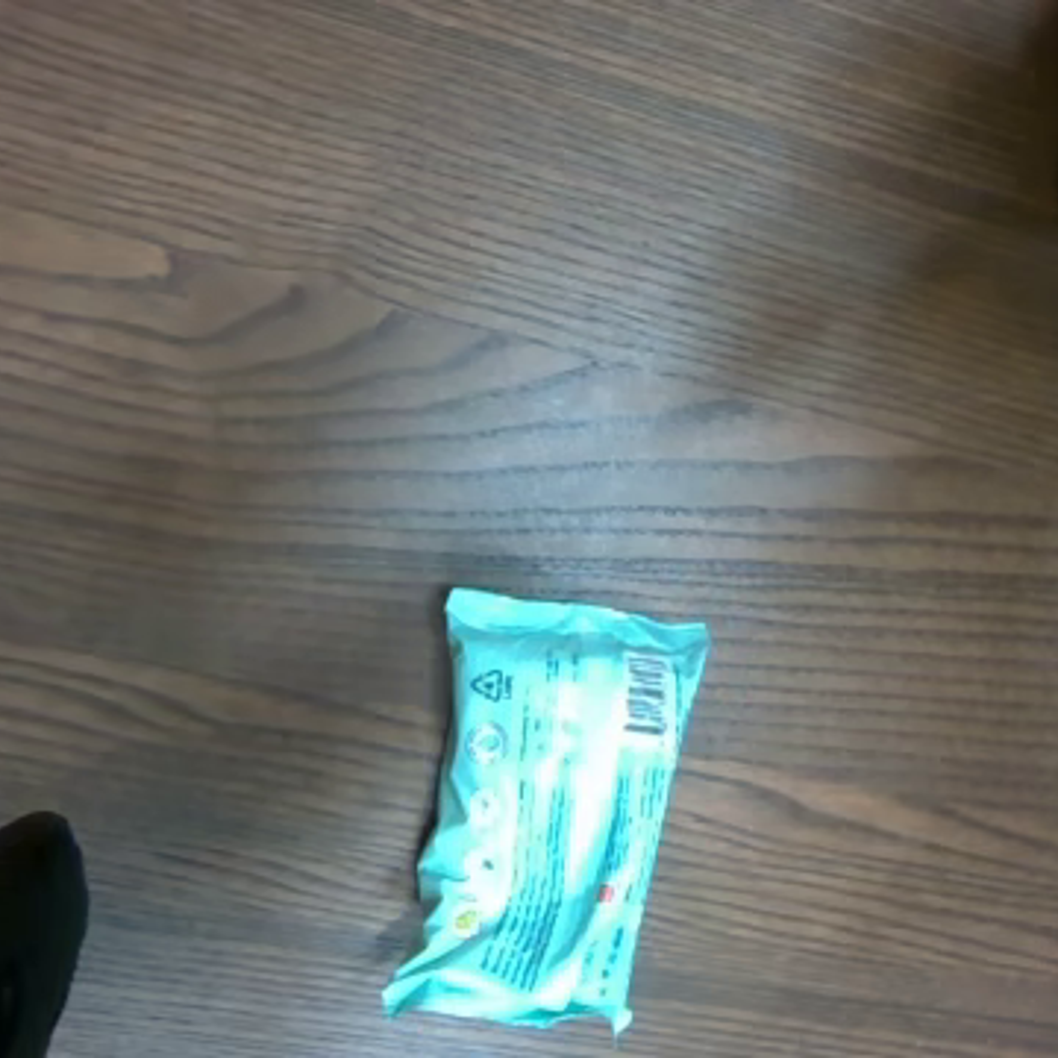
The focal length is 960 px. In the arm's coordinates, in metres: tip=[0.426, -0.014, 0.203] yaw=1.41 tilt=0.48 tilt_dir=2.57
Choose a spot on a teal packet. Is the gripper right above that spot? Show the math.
Teal packet: pixel (574, 674)
Spot straight below the gripper: (430, 629)
Offset right in the picture: about 0.041 m
Offset up in the picture: about -0.012 m
Picture right, in the arm's axes = (cos(yaw), sin(yaw)) = (cos(1.41), sin(1.41)) = (0.160, 0.987)
Picture up, in the arm's axes = (-sin(yaw), cos(yaw)) = (-0.987, 0.160)
Move = offset right * picture right + offset up * picture up = 0.041 * (0.160, 0.987) + (-0.012) * (-0.987, 0.160) = (0.018, 0.039) m
Goal = tip + move = (0.426, -0.014) + (0.018, 0.039) = (0.444, 0.025) m
Length of the move = sqrt(0.018^2 + 0.039^2) = 0.043 m
Lined up (within 0.02 m)? 0.043 >= 0.02, so no
